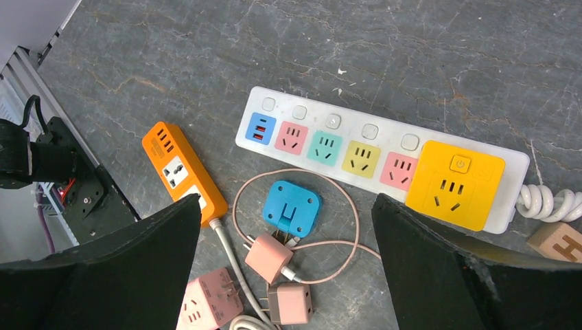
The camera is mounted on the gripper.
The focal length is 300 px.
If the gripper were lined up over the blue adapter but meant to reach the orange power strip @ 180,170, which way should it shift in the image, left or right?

Left

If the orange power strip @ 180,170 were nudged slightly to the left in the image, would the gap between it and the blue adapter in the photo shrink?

No

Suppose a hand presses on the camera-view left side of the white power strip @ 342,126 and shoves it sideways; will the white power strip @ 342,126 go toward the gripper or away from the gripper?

Away from the gripper

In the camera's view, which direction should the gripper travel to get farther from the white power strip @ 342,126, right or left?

Left

